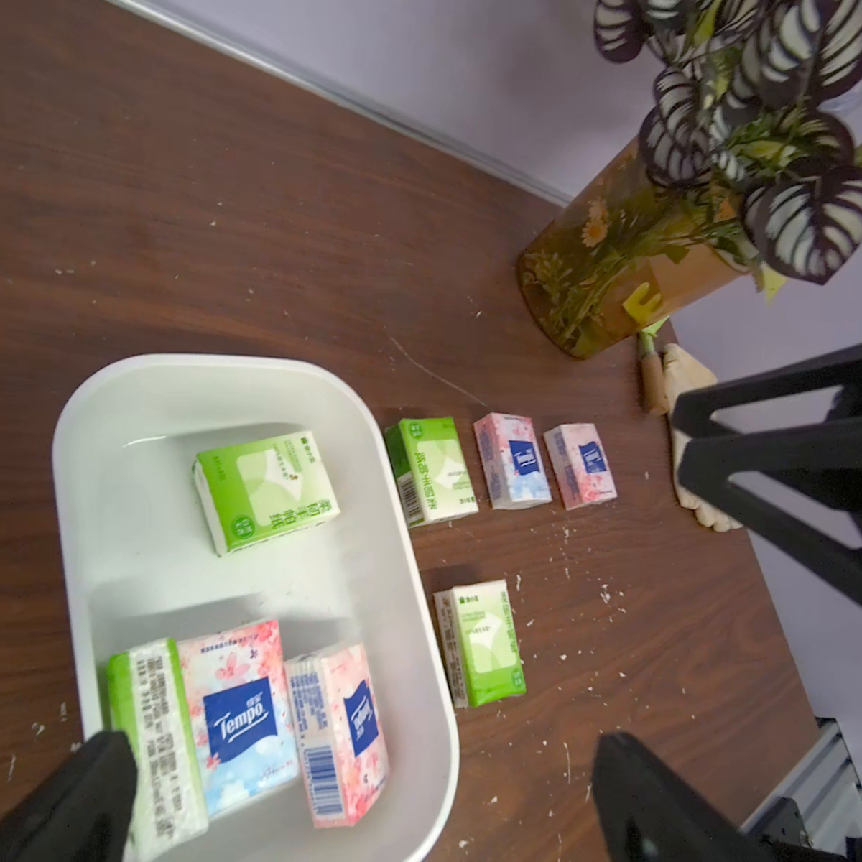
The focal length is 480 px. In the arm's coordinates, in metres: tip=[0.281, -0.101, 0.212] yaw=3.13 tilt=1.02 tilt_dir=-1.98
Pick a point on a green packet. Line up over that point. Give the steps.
Green packet: at (477, 633)
Going straight down, the gripper lands at: (196, 725)
Error right in the picture: about 0.186 m
Error up in the picture: about 0.050 m
Picture right, in the arm's axes = (cos(yaw), sin(yaw)) = (cos(3.13), sin(3.13)) = (-1.000, 0.012)
Picture up, in the arm's axes = (-sin(yaw), cos(yaw)) = (-0.012, -1.000)
Move = error right * picture right + error up * picture up = 0.186 * (-1.000, 0.012) + 0.050 * (-0.012, -1.000) = (-0.187, -0.048) m
Goal = tip + move = (0.281, -0.101) + (-0.187, -0.048) = (0.094, -0.149) m
Length of the move = sqrt((-0.187)^2 + (-0.048)^2) = 0.193 m
Lined up before moving (within 0.02 m)? 0.193 >= 0.02, so no
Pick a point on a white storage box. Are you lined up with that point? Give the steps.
White storage box: at (333, 579)
Going straight down, the gripper lands at: (196, 725)
Error right in the picture: about 0.086 m
Error up in the picture: about 0.076 m
Picture right, in the arm's axes = (cos(yaw), sin(yaw)) = (cos(3.13), sin(3.13)) = (-1.000, 0.012)
Picture up, in the arm's axes = (-sin(yaw), cos(yaw)) = (-0.012, -1.000)
Move = error right * picture right + error up * picture up = 0.086 * (-1.000, 0.012) + 0.076 * (-0.012, -1.000) = (-0.087, -0.075) m
Goal = tip + move = (0.281, -0.101) + (-0.087, -0.075) = (0.194, -0.176) m
Length of the move = sqrt((-0.087)^2 + (-0.075)^2) = 0.115 m
Lined up (within 0.02 m)? 0.115 >= 0.02, so no
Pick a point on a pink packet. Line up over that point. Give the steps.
Pink packet: at (343, 752)
Going straight down, the gripper lands at: (196, 725)
Error right in the picture: about 0.073 m
Error up in the picture: about -0.012 m
Picture right, in the arm's axes = (cos(yaw), sin(yaw)) = (cos(3.13), sin(3.13)) = (-1.000, 0.012)
Picture up, in the arm's axes = (-sin(yaw), cos(yaw)) = (-0.012, -1.000)
Move = error right * picture right + error up * picture up = 0.073 * (-1.000, 0.012) + (-0.012) * (-0.012, -1.000) = (-0.073, 0.013) m
Goal = tip + move = (0.281, -0.101) + (-0.073, 0.013) = (0.208, -0.088) m
Length of the move = sqrt((-0.073)^2 + 0.013^2) = 0.074 m
Lined up before moving (within 0.02 m)? 0.074 >= 0.02, so no
